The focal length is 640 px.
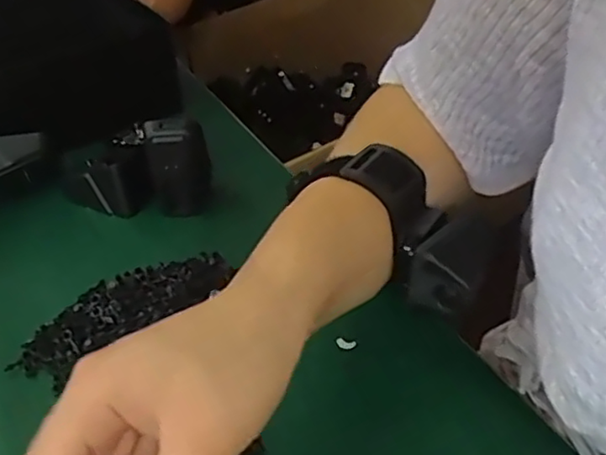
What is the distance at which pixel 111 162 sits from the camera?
454mm

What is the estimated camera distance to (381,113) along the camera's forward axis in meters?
0.356

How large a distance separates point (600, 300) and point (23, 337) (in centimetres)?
30.5

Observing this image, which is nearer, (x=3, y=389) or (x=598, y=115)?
(x=598, y=115)

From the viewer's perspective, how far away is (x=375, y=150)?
0.319m

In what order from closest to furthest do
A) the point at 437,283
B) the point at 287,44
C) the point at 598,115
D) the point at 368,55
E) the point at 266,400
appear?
the point at 598,115, the point at 266,400, the point at 437,283, the point at 287,44, the point at 368,55

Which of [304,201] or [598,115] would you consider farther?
[304,201]

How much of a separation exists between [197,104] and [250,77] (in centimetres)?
42.0

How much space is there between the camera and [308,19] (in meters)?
1.041

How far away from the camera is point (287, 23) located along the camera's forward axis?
3.342 feet

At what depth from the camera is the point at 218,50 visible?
945 millimetres

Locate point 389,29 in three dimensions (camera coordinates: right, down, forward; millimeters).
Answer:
(150, -348, 1145)

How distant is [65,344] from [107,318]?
0.027 meters

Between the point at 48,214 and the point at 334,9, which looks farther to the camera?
the point at 334,9

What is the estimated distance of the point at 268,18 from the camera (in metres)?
1.004

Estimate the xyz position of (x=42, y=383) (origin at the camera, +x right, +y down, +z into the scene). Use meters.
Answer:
(-0.143, 0.086, 0.343)

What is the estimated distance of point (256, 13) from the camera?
1.000 meters

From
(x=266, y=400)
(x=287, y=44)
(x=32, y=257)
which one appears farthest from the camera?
(x=287, y=44)

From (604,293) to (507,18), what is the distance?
12.9 centimetres

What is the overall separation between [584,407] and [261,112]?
765mm

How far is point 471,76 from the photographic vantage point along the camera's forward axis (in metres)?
0.310

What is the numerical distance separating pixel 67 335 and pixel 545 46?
0.283 m

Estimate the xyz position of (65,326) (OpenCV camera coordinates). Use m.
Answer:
(-0.138, 0.058, 0.364)
